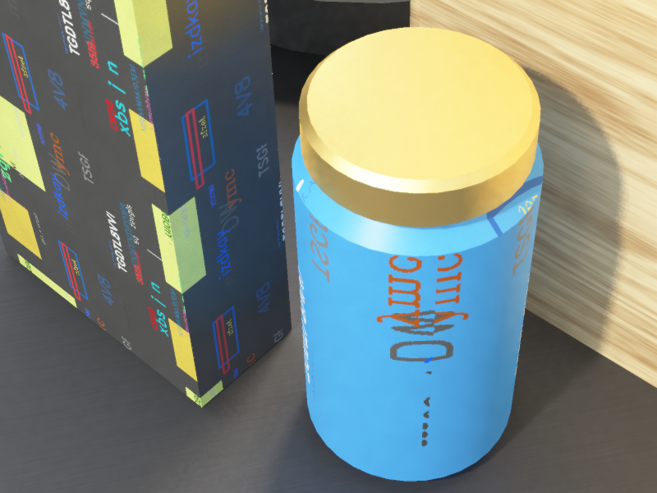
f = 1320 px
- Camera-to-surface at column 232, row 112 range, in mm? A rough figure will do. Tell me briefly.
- About 328 mm.
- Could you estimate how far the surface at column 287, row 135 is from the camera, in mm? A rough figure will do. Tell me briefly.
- About 470 mm from the camera.
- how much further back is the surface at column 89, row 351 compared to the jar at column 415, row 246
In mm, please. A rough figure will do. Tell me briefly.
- 113 mm behind.
